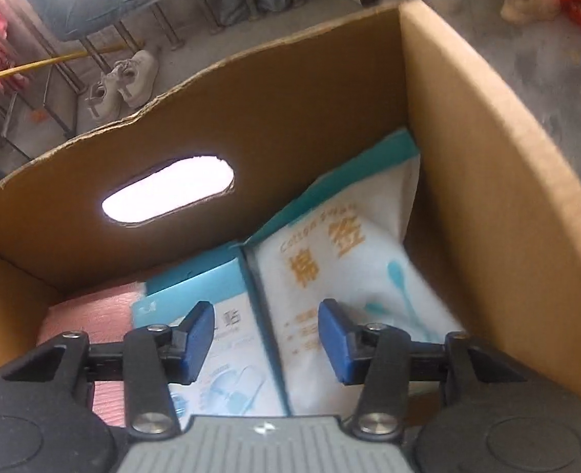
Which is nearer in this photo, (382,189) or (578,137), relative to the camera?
(382,189)

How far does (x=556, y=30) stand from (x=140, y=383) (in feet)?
4.003

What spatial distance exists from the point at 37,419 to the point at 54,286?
21.9 centimetres

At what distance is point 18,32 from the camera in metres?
0.991

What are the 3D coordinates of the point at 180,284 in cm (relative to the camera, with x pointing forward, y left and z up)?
(20.4, 6.0, -2.7)

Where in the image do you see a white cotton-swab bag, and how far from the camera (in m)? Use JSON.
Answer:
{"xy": [357, 267], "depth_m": 0.158}

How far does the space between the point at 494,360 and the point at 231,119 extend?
0.133 metres

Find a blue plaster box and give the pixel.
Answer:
[204, 294]

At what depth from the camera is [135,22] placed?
1.087m

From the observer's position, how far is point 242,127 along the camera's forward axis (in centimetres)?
16.1

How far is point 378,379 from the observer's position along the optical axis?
0.072 metres

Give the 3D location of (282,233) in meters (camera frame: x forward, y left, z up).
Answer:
(0.198, 0.004, 0.002)

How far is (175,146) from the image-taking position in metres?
0.162

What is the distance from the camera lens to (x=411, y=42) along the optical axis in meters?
0.131

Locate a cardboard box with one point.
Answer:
[516, 175]

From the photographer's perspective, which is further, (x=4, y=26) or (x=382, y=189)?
(x=4, y=26)

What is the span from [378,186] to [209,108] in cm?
8.4

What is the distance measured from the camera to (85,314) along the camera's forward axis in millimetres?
208

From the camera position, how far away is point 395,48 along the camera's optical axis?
140 mm

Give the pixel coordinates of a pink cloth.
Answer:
[80, 323]

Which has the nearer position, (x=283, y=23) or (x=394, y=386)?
(x=394, y=386)
